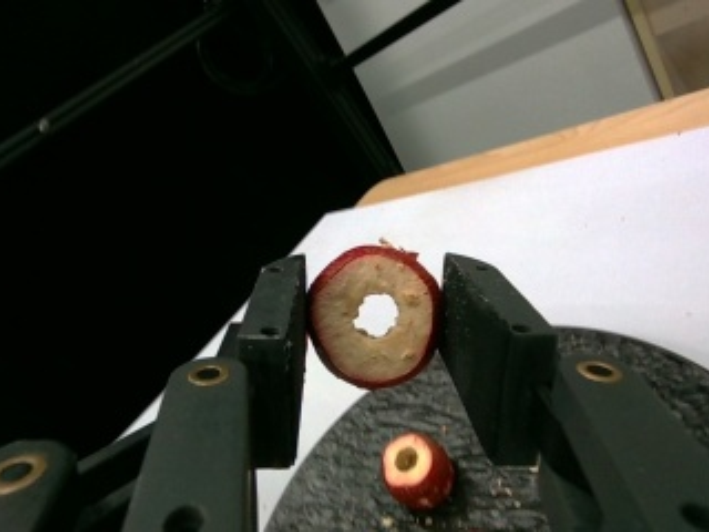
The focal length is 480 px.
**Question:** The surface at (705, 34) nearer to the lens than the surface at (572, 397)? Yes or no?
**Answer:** No.

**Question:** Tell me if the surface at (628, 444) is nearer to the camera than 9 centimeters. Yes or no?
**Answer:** Yes.

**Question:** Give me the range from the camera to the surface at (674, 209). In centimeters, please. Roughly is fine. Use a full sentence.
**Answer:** From where the picture was taken, the surface at (674, 209) is about 27 centimeters away.

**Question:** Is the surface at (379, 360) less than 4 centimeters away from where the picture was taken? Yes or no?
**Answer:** No.

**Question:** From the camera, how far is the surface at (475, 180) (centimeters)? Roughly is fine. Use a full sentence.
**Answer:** In this image, the depth of the surface at (475, 180) is roughly 50 centimeters.

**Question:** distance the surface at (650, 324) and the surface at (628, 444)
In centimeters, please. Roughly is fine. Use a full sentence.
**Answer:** Going straight from the surface at (650, 324) to the surface at (628, 444) covers 20 centimeters.

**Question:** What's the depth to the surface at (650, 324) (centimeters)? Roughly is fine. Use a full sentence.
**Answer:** From the lens, the surface at (650, 324) is about 22 centimeters away.

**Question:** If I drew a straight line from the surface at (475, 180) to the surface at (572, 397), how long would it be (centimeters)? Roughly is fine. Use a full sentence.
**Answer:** The actual distance between the surface at (475, 180) and the surface at (572, 397) is close to 45 centimeters.

